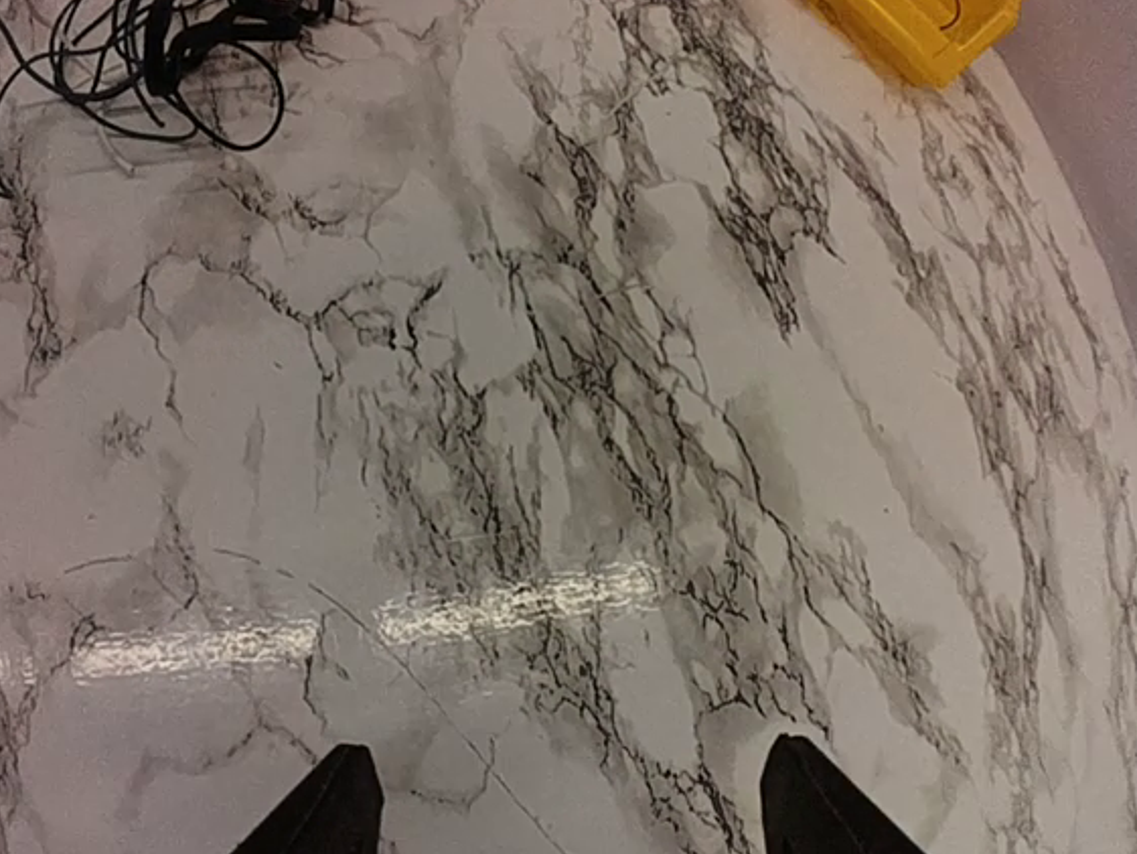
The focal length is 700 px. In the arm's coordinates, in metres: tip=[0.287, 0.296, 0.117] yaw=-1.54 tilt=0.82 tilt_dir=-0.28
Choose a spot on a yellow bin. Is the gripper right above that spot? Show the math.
Yellow bin: pixel (923, 21)
Spot straight below the gripper: (458, 715)
Gap right in the picture: about 0.230 m
Gap up in the picture: about 0.329 m
Picture right, in the arm's axes = (cos(yaw), sin(yaw)) = (cos(-1.54), sin(-1.54)) = (0.031, -1.000)
Picture up, in the arm's axes = (-sin(yaw), cos(yaw)) = (1.000, 0.031)
Move = gap right * picture right + gap up * picture up = 0.230 * (0.031, -1.000) + 0.329 * (1.000, 0.031) = (0.336, -0.220) m
Target = tip + move = (0.287, 0.296) + (0.336, -0.220) = (0.623, 0.076) m
Distance to move = sqrt(0.336^2 + (-0.220)^2) = 0.402 m
Lined up (within 0.02 m)? 0.402 >= 0.02, so no
